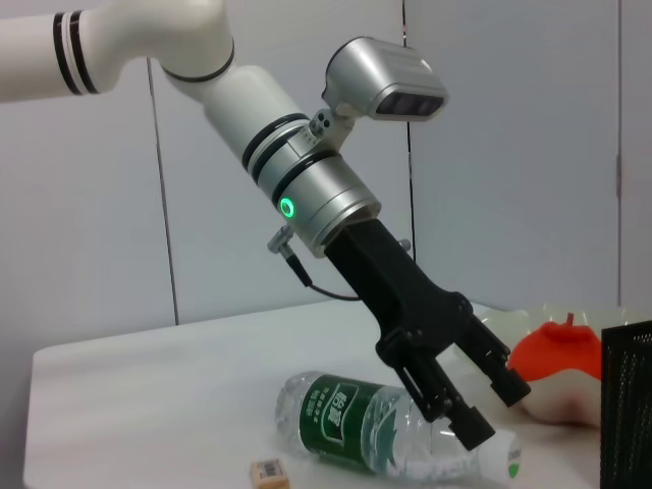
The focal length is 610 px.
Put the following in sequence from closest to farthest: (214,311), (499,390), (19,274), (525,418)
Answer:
(499,390) < (525,418) < (19,274) < (214,311)

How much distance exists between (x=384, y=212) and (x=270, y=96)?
606 mm

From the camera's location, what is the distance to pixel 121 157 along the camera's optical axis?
85.6cm

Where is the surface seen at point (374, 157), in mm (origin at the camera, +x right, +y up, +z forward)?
(67, 144, 1000)

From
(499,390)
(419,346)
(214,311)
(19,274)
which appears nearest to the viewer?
(419,346)

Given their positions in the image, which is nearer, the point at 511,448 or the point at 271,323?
the point at 511,448

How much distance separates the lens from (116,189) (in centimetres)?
85.9

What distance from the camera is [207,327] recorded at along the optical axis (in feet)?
2.892

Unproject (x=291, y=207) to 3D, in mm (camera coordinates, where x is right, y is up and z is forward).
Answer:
(-27, 26, 410)

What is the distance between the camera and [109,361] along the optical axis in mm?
753

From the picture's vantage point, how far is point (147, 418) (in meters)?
0.575

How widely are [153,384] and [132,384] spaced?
0.075 feet

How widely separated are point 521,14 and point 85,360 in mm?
683

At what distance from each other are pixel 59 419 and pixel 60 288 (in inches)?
12.01

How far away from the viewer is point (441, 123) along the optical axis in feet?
3.064

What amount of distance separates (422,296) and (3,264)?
657mm

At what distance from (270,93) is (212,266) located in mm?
530

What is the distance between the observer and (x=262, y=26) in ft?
2.971

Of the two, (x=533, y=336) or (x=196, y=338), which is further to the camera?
(x=196, y=338)

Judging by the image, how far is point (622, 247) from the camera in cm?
67.8

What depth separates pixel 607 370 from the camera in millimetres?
386

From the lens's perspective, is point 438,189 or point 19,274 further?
point 438,189

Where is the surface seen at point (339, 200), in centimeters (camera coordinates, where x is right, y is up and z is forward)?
(0.4, 2.9, 39.5)
